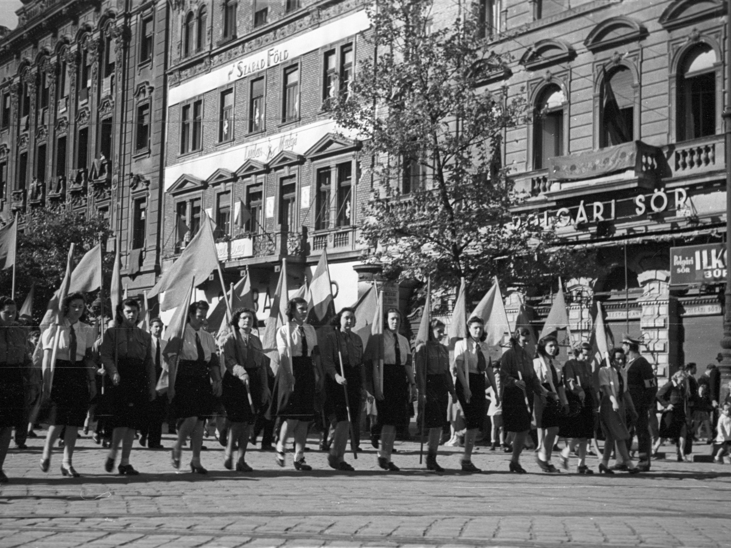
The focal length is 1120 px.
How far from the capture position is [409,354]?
13581mm

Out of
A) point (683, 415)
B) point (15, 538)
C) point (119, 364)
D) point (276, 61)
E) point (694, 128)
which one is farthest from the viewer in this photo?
point (276, 61)

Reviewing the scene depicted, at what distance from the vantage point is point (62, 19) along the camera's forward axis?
4684 cm

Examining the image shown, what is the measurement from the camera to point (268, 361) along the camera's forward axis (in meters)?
14.1

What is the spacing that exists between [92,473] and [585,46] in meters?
17.5

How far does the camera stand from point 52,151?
153ft

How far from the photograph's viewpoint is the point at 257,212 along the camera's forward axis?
37.3 metres

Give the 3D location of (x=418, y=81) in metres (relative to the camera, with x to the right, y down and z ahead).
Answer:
(1.07, -3.84, 22.33)

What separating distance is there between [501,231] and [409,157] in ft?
7.95

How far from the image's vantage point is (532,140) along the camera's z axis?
2710 centimetres

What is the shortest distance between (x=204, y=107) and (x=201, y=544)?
34.4 metres

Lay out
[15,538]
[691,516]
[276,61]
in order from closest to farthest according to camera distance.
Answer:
1. [15,538]
2. [691,516]
3. [276,61]

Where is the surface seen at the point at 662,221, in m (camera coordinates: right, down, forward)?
(6.27, -1.12, 23.55)

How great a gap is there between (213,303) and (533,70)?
15.5 meters

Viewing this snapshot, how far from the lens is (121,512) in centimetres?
865

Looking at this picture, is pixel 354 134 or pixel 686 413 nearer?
pixel 686 413

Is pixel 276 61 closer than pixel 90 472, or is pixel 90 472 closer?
pixel 90 472

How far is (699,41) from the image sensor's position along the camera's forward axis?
2322 centimetres

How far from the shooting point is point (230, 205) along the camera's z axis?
126ft

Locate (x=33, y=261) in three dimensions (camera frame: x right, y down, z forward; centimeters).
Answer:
(-1088, -42, 3678)

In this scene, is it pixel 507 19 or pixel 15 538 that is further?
pixel 507 19

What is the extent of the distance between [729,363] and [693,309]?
5.53m

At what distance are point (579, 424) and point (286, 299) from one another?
161 inches
